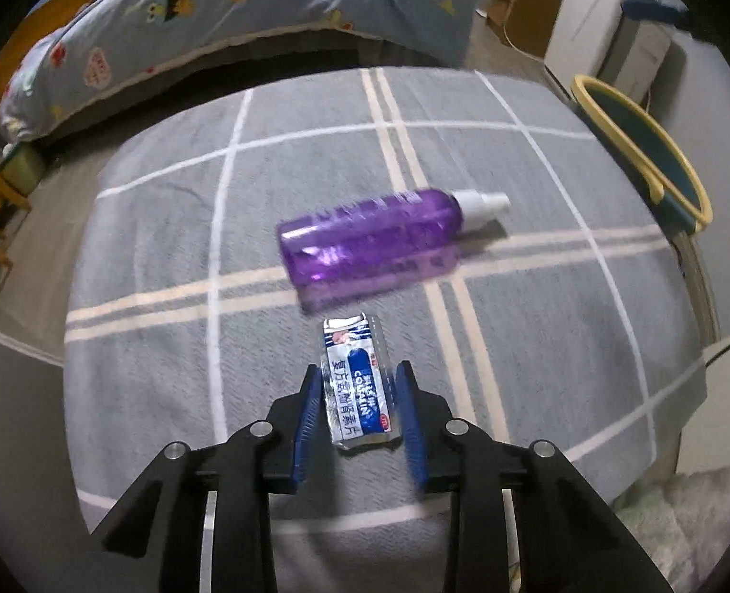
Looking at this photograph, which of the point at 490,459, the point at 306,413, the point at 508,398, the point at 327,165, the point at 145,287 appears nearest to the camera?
the point at 490,459

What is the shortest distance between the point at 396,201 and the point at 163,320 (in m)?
0.14

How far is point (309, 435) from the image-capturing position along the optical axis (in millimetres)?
85

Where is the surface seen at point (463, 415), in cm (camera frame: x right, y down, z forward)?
(4.6, 5.4, 12.2)

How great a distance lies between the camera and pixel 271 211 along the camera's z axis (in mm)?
166

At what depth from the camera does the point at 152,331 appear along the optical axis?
0.443ft

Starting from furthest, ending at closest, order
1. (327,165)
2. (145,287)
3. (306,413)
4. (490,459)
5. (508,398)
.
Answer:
1. (327,165)
2. (145,287)
3. (508,398)
4. (306,413)
5. (490,459)

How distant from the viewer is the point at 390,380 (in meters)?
0.12

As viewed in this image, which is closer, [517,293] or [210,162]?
[517,293]

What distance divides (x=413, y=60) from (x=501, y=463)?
2.199ft

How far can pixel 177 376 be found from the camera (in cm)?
12.6

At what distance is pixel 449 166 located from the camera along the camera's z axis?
182 millimetres

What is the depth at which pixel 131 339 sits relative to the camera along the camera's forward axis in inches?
5.20

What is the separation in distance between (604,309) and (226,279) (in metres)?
0.23

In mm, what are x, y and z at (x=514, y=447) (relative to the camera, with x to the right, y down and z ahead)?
(45, 45, 72)

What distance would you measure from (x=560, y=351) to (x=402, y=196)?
0.12 metres

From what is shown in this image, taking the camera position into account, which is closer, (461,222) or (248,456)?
(248,456)

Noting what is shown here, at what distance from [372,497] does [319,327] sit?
0.264ft

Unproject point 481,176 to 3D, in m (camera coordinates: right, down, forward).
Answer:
(0.080, -0.083, 0.179)

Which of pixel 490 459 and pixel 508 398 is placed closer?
pixel 490 459

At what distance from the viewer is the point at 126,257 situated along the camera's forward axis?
0.503ft

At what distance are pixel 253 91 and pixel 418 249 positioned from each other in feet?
0.79

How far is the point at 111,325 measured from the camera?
5.29 inches
